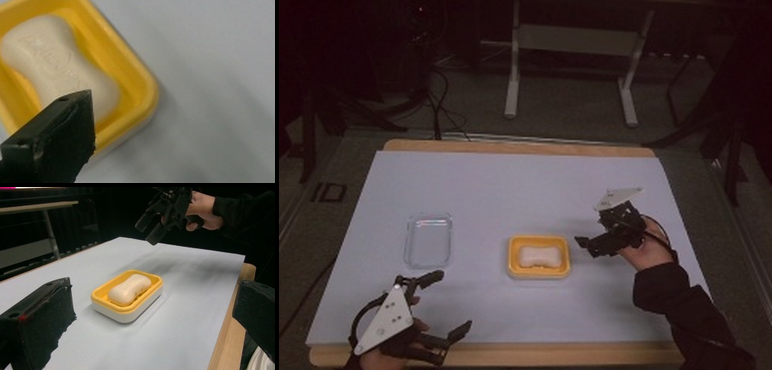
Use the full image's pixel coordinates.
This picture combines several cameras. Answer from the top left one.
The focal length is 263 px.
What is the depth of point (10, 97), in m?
0.177
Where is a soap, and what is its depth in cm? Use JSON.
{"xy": [55, 67], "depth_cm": 16.7}
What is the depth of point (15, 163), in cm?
6.2
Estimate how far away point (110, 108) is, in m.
0.168
